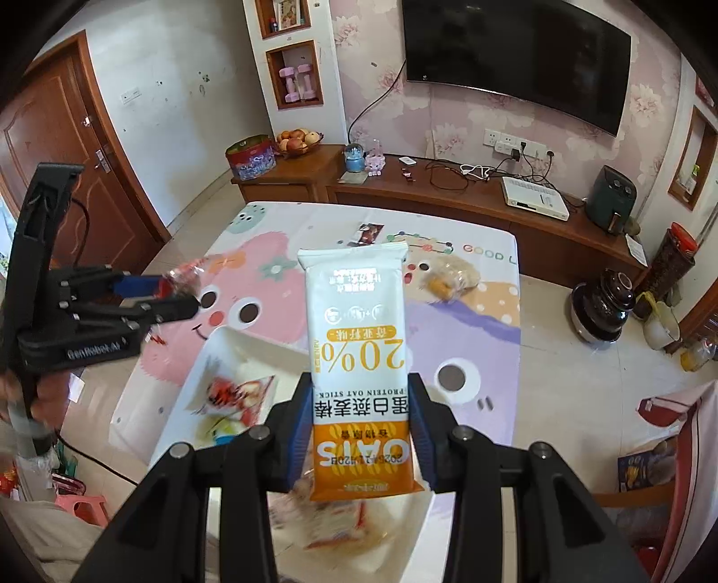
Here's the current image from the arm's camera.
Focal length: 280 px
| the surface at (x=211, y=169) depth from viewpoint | 2029 mm. |
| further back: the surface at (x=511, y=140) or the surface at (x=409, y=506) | The surface at (x=511, y=140). |
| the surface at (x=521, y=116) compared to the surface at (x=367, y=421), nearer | The surface at (x=367, y=421). |
